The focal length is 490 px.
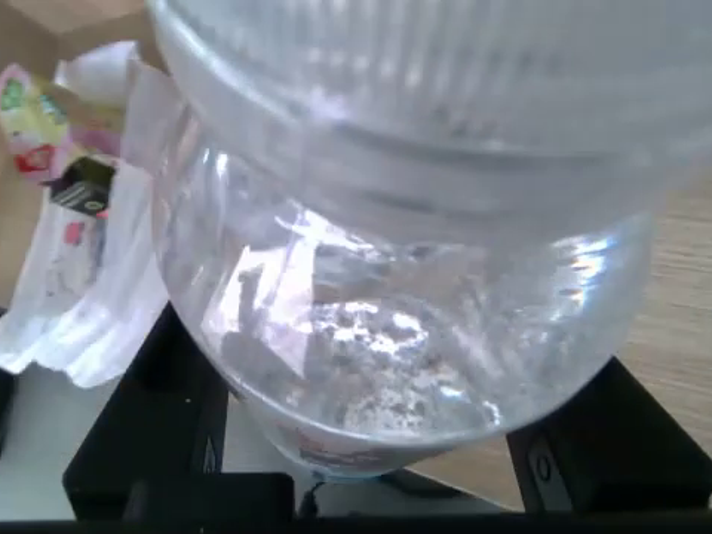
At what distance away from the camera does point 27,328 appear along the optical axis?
1.555ft

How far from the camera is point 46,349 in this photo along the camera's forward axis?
460mm

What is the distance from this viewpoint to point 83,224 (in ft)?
1.645

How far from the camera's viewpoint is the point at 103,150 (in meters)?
0.490

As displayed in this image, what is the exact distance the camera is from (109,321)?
1.433 feet

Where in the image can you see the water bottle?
[399, 254]

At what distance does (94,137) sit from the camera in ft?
1.584
